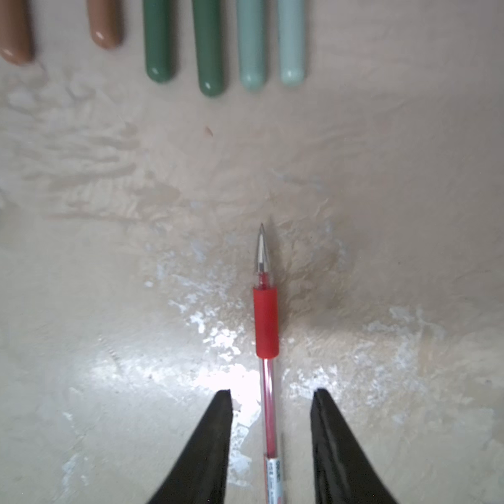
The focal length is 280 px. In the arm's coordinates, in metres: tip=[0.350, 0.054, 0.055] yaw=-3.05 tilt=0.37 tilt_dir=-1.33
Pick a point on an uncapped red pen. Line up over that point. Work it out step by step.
Uncapped red pen: pixel (266, 322)
Spot straight below the gripper: (273, 362)
Offset right in the image ≈ -0.003 m
Offset up in the image ≈ 0.017 m
Image right, in the arm's axes = (cos(yaw), sin(yaw)) = (cos(-3.05), sin(-3.05)) = (-0.996, -0.091)
Image up, in the arm's axes = (-sin(yaw), cos(yaw)) = (0.091, -0.996)
Move = offset right × image right + offset up × image up = -0.003 × (-0.996, -0.091) + 0.017 × (0.091, -0.996) = (0.005, -0.017) m
Target = tip + move = (0.350, 0.054) + (0.005, -0.017) = (0.355, 0.037) m
Distance to move = √(0.005² + (-0.017)²) = 0.018 m
Lined up already (within 0.02 m)? 0.018 < 0.02, so yes
